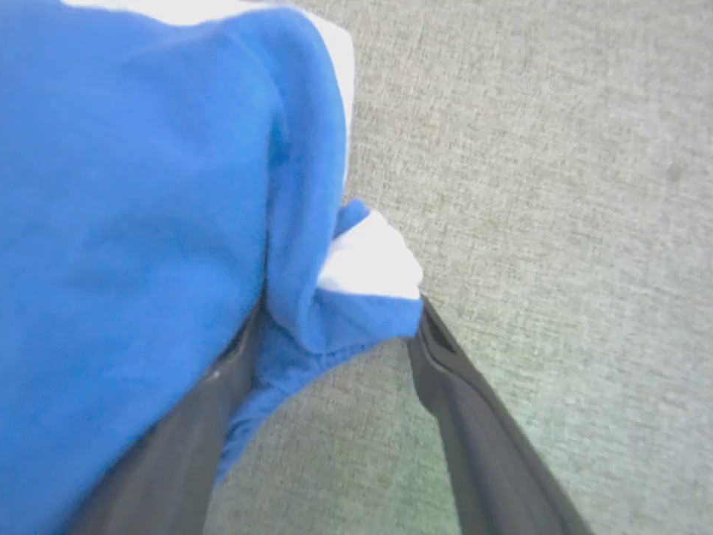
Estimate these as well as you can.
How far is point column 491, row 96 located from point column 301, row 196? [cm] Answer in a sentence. The estimated distance from point column 301, row 196 to point column 491, row 96 is 7.6 cm.
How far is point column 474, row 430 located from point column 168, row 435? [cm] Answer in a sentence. The estimated distance from point column 168, row 435 to point column 474, row 430 is 5.5 cm.
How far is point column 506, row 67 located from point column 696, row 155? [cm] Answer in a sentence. The estimated distance from point column 696, row 155 to point column 506, row 67 is 6.2 cm.
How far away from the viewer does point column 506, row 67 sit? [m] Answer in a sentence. The depth of point column 506, row 67 is 0.119 m.
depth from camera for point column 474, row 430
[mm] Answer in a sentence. Point column 474, row 430 lies at roughly 70 mm from the camera.
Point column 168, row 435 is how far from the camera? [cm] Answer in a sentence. The camera sees point column 168, row 435 at a depth of 6.1 cm.
